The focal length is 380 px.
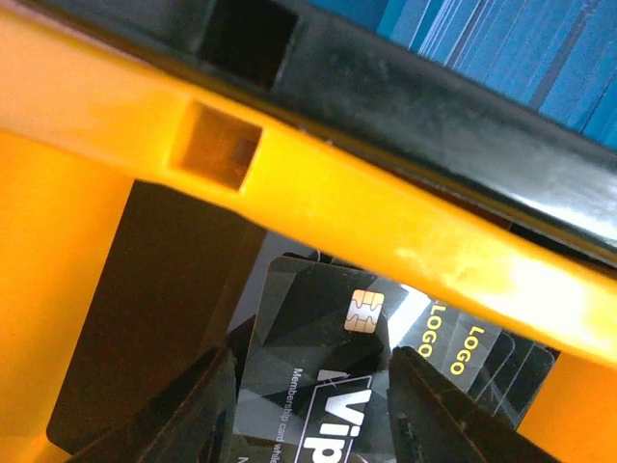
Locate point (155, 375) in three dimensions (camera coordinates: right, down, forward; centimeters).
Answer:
(-4.1, 3.9, 10.3)

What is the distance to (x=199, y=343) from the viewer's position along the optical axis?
100 millimetres

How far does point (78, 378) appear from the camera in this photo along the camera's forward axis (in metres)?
0.11

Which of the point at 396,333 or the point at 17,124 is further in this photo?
the point at 396,333

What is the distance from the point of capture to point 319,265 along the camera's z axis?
9.2cm

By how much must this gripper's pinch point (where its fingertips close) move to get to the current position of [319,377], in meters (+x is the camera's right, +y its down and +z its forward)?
(0.002, 0.004, 0.005)

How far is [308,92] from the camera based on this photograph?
33 mm

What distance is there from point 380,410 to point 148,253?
0.08m

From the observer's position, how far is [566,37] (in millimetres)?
89

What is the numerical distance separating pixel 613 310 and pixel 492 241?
17 millimetres

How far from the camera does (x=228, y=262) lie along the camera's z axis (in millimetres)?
96

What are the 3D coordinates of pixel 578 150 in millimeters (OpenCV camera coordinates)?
(27, -8, 36)

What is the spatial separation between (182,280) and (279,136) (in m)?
0.07

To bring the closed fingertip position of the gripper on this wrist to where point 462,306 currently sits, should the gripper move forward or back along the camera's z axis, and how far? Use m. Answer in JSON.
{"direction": "back", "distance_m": 0.054}

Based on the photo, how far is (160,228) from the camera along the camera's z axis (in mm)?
99

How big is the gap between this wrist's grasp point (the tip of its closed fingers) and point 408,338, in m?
0.03

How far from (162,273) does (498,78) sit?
98 millimetres

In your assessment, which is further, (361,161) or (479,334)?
(479,334)

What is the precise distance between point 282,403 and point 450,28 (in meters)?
0.10

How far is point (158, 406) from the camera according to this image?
64 millimetres

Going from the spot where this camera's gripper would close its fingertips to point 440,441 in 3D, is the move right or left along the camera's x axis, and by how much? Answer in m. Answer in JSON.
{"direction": "right", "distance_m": 0.021}

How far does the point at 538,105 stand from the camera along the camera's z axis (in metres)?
0.09

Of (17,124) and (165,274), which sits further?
(165,274)

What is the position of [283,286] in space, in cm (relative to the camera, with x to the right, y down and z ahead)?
(-0.5, 1.3, 9.3)
